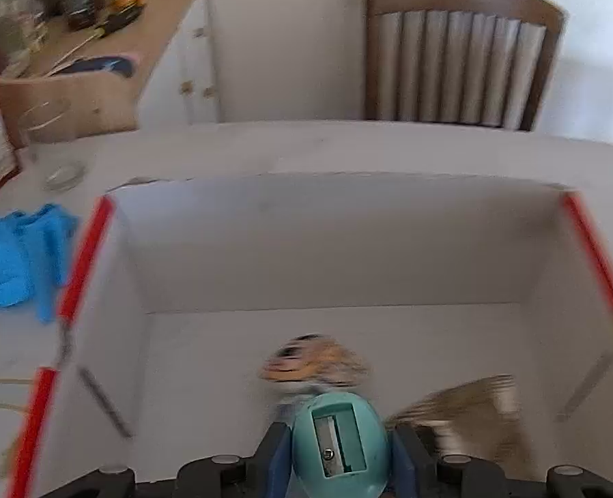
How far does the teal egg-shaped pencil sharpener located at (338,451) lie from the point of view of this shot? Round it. 5 in
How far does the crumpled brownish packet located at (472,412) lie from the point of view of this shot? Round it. 10 in
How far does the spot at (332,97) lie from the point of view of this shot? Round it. 48 in
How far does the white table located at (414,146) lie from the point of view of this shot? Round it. 20 in
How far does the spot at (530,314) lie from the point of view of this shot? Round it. 13 in
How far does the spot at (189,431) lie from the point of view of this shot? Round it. 11 in
